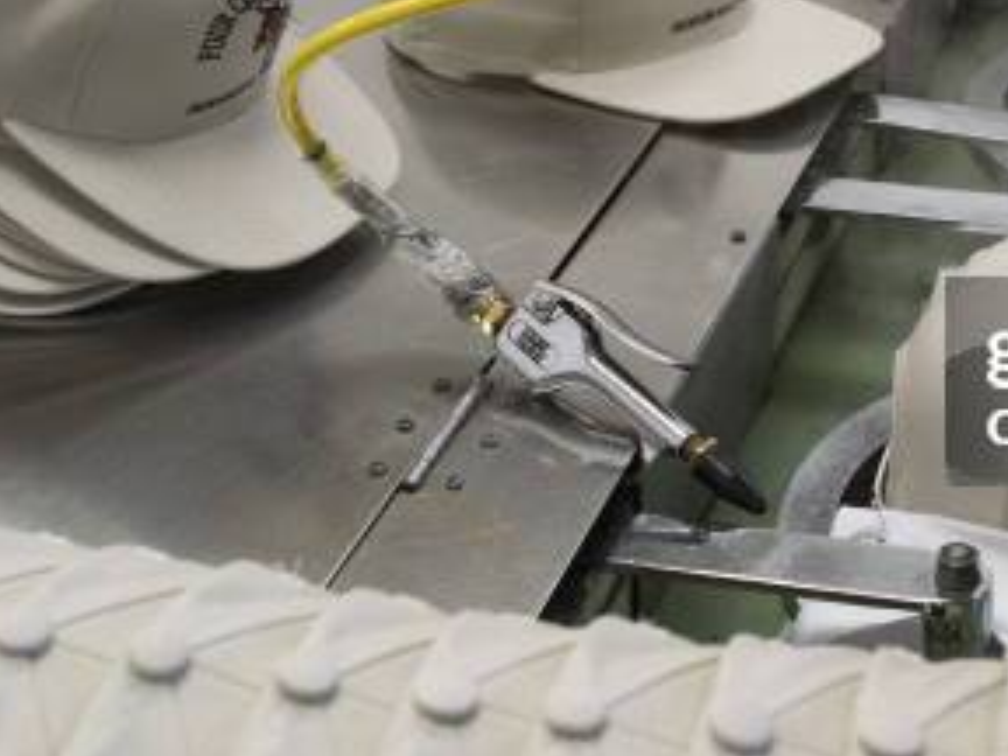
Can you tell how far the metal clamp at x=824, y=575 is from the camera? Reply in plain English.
The picture puts the metal clamp at x=824, y=575 at a depth of 1.23m.
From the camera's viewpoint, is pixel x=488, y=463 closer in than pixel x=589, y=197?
yes
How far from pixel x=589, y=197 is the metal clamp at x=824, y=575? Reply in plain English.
Taking depth into account, the metal clamp at x=824, y=575 and pixel x=589, y=197 are 0.32m apart.
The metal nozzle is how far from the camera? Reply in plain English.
The metal nozzle sits 1.31m from the camera.
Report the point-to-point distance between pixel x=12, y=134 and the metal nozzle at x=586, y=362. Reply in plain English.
Measured in 3D, the distance from pixel x=12, y=134 to the metal nozzle at x=586, y=362 is 0.28m.
